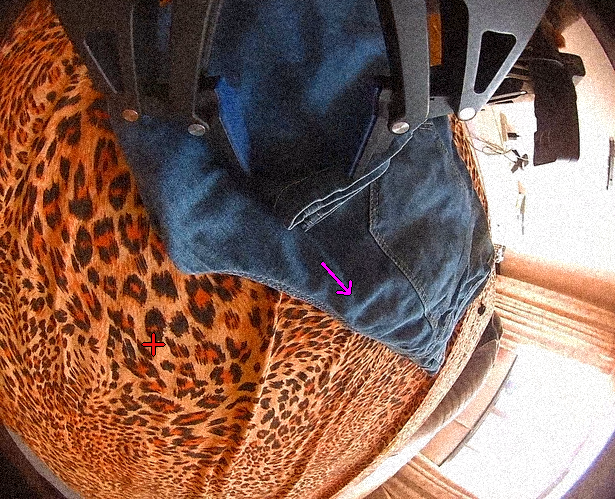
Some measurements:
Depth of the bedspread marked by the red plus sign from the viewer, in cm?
The depth is 11.3 cm.
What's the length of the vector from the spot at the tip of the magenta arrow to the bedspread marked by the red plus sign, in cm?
They're about 12.6 cm apart.
